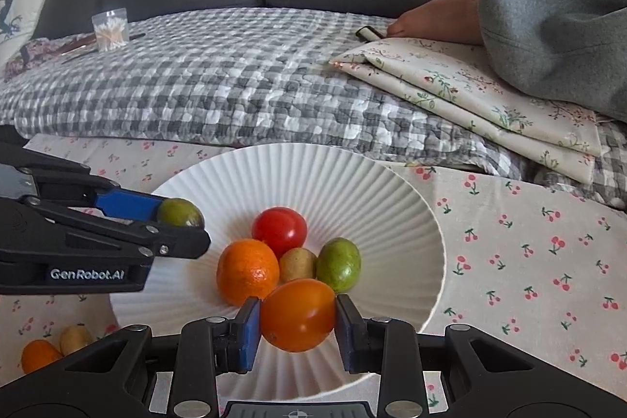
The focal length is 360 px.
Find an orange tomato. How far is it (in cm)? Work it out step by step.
Location: (299, 311)
Edges: (297, 279), (297, 351)
Size in pixels = 351 − 279 = 72 px
Actual size ≈ 2.8 cm
Depth = focal length × actual size ÷ size in pixels = 360 × 2.8 ÷ 72 = 14.0 cm
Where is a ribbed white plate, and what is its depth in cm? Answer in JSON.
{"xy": [347, 195], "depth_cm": 27.4}
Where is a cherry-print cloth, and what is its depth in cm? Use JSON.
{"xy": [549, 272], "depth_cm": 22.4}
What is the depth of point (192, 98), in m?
0.394
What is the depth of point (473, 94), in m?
0.325
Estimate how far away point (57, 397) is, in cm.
5.2
